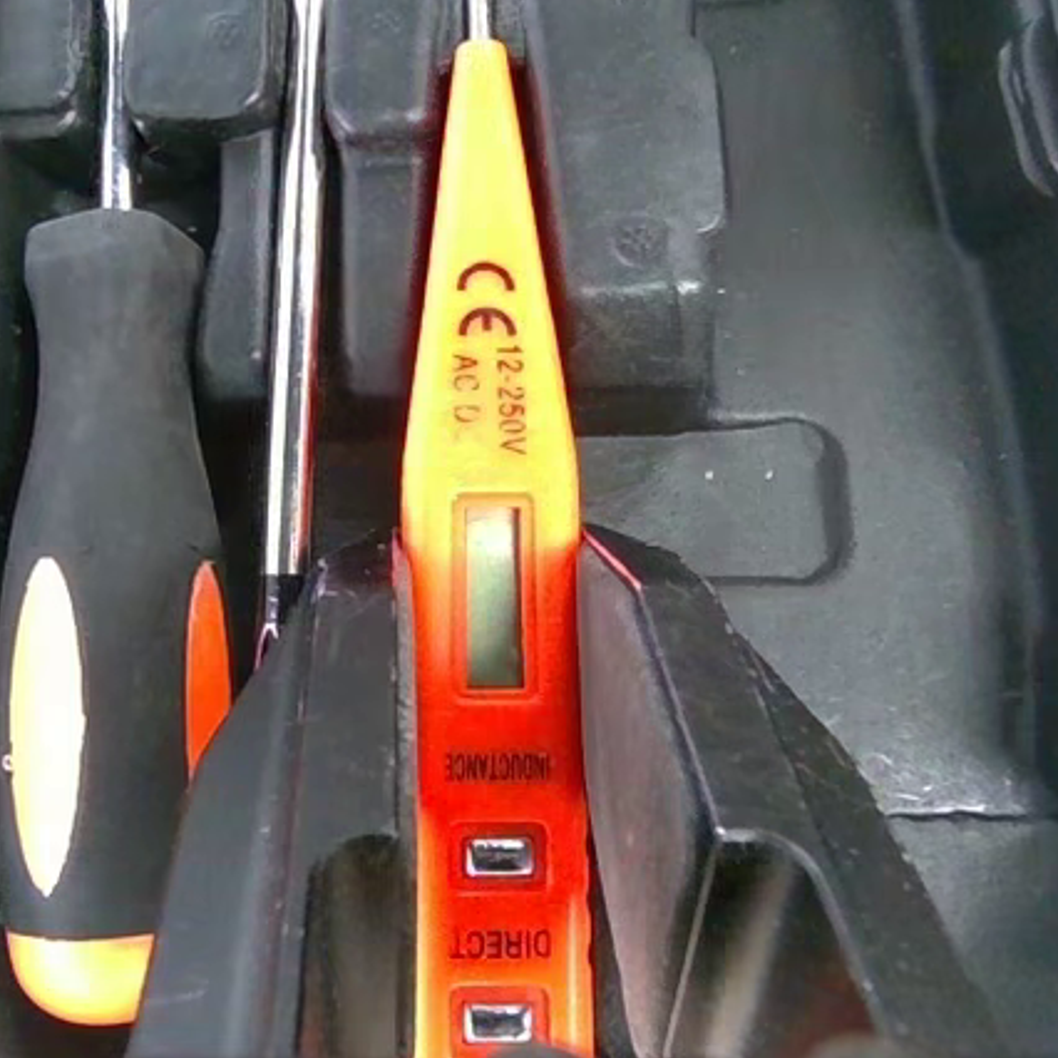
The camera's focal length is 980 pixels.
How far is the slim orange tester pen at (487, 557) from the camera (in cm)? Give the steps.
True span ≈ 1.6 cm
Endpoints: (406, 559), (575, 556)
Apparent span = √((575 - 406)² + (559 - 556)²) = 169 px
Distance from the camera = focal length · true span / apparent span = 980 · 1.6 / 169 = 9.3 cm
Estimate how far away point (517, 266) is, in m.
0.097
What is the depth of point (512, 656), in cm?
9.0
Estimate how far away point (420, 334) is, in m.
0.101
